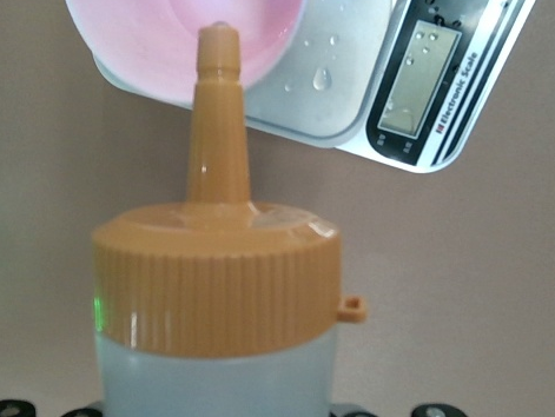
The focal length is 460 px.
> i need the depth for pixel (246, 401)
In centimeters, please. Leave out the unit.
7.7
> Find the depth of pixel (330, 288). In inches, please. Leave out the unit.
12.2
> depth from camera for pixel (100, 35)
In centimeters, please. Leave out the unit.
14.3
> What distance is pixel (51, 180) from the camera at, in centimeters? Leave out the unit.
32.2
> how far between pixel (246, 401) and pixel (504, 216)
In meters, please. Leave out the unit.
0.242
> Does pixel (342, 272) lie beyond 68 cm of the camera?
No.
